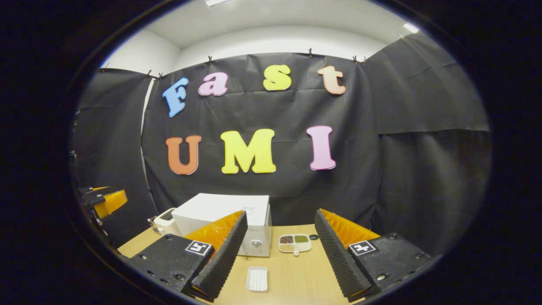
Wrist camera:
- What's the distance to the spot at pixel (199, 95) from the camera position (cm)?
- 87.7 cm
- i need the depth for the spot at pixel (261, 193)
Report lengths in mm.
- 884 mm
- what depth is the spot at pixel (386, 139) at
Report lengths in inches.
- 28.2 in
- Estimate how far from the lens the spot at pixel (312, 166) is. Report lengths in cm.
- 85.6 cm
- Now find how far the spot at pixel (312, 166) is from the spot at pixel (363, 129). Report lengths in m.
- 0.477 m
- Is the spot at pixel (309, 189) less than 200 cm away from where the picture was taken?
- yes
